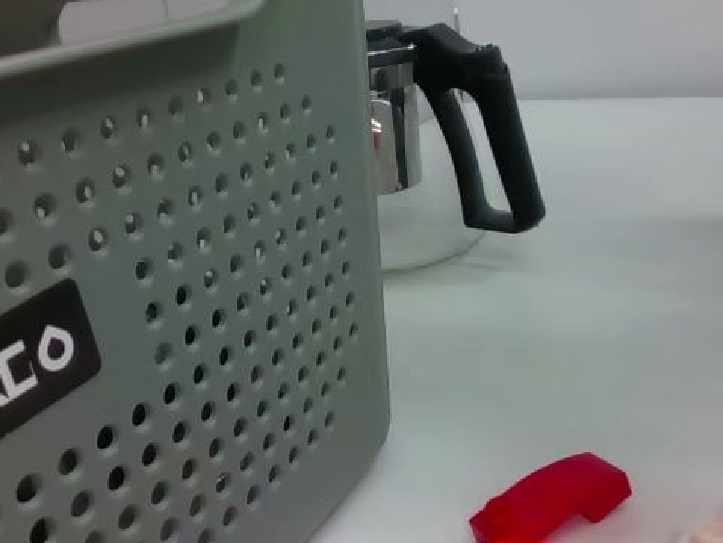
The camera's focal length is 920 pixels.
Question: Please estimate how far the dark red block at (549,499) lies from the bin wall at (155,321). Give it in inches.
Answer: 5.3in

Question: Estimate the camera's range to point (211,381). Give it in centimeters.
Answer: 22.1cm

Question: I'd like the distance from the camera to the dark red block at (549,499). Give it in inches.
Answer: 10.7in

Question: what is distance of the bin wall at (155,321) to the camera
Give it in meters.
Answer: 0.204m

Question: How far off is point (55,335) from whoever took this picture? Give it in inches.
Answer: 7.0in

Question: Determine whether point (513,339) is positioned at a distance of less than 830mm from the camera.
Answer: yes

